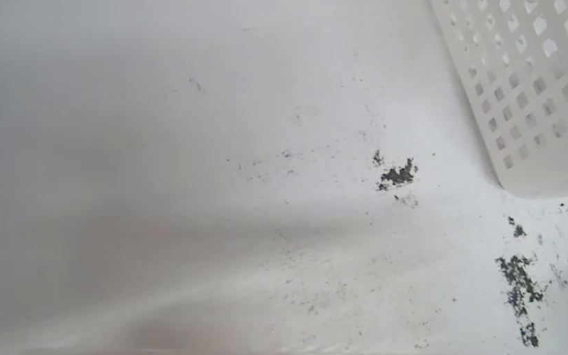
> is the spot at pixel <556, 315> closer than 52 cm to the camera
yes
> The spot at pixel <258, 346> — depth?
about 19.8 cm
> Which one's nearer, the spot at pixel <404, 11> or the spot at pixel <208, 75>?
the spot at pixel <208, 75>
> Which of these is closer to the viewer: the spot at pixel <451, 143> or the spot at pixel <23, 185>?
the spot at pixel <23, 185>
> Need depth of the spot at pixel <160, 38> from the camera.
about 23.6 cm
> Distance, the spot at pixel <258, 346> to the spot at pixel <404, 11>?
about 21.0 cm
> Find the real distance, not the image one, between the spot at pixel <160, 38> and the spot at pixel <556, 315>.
about 25.5 cm
